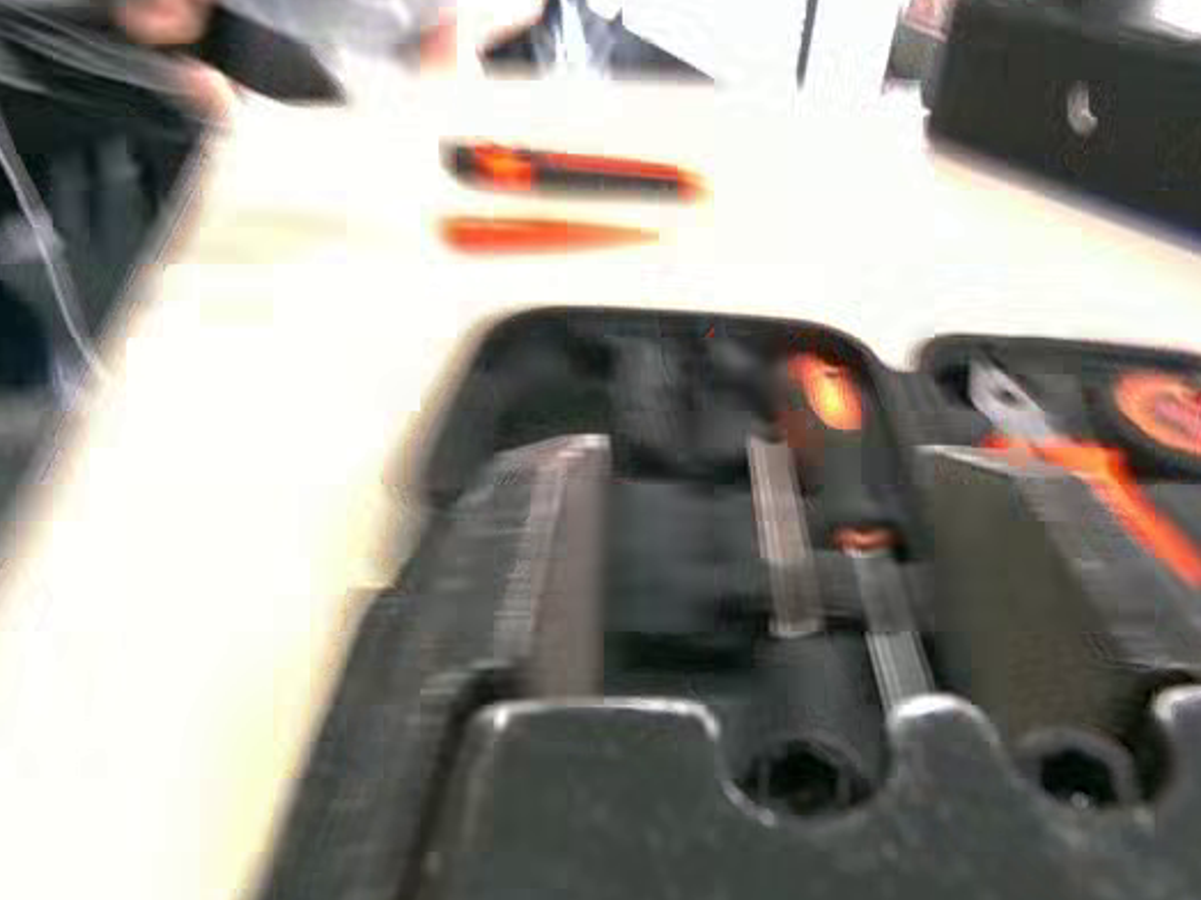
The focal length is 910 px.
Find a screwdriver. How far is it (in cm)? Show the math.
Location: (823, 423)
Edge pixels: (821, 538), (890, 521)
Size in the image = sqrt((890 - 821)^2 + (538 - 521)^2) = 71 px
Real size: about 1.9 cm
Distance from the camera = focal length * real size / size in the image = 910 * 1.9 / 71 = 24.4 cm
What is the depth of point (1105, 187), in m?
0.492
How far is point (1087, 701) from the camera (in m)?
0.067
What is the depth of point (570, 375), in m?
0.298
